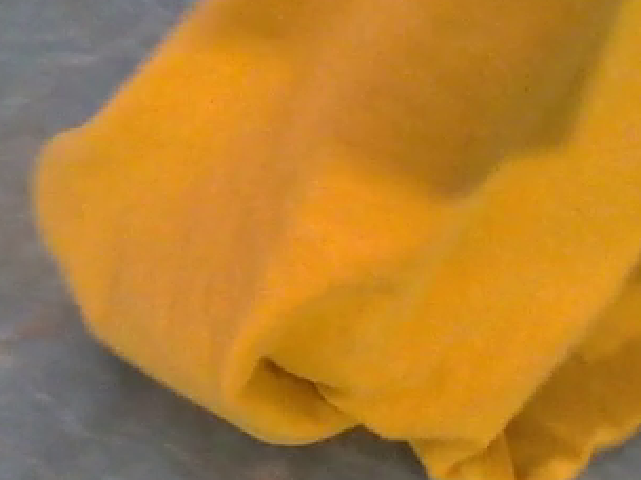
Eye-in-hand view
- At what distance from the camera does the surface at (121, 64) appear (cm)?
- The surface at (121, 64) appears at a camera distance of 35.7 cm.
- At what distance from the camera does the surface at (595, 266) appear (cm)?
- The surface at (595, 266) appears at a camera distance of 17.5 cm.
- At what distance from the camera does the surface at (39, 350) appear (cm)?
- The surface at (39, 350) appears at a camera distance of 26.5 cm.
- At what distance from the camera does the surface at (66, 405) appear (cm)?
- The surface at (66, 405) appears at a camera distance of 25.2 cm.
